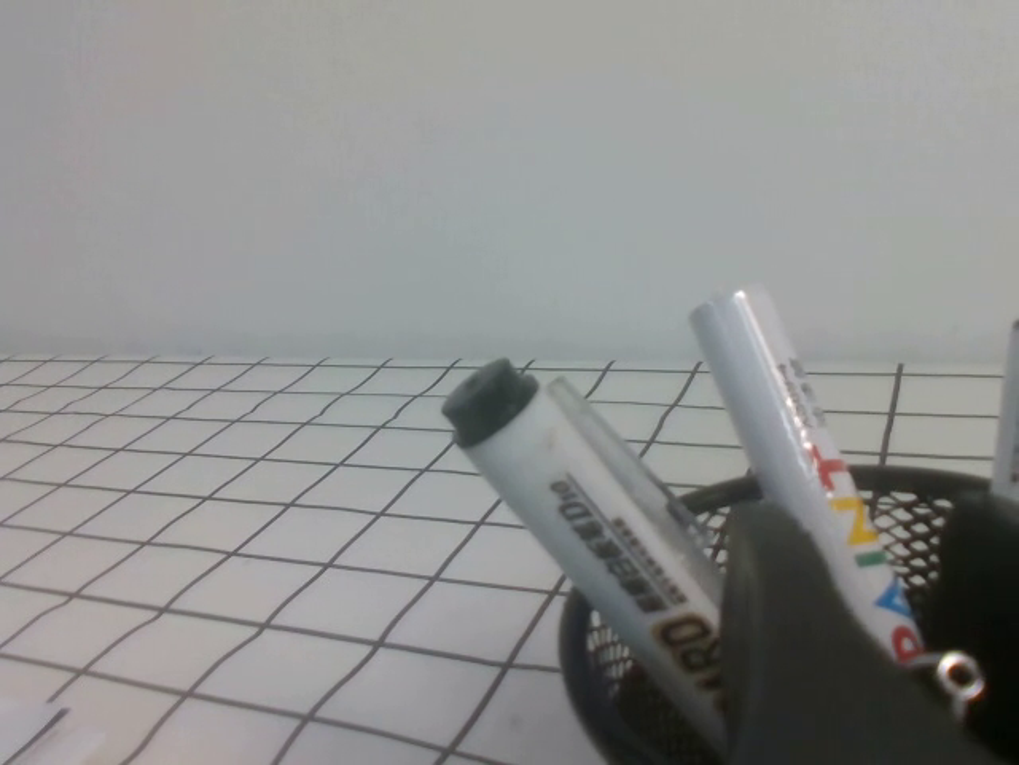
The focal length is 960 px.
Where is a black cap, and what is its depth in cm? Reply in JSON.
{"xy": [491, 404], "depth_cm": 14.0}
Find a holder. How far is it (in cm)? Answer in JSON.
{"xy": [629, 676], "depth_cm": 15.9}
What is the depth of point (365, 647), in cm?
33.6
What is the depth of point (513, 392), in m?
0.140
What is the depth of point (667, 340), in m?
0.535
